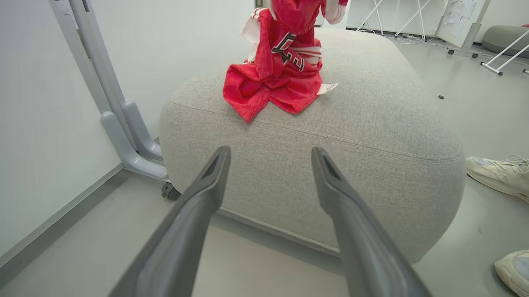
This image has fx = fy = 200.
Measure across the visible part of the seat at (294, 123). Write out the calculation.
Real size ≈ 48.2 cm
Edge pixels: (184, 84), (464, 184)
Size in pixels = √((464 − 184)² + (184 − 84)²) = 297 px
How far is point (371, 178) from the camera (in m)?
0.27
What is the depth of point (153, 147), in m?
0.61
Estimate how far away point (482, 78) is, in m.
1.36
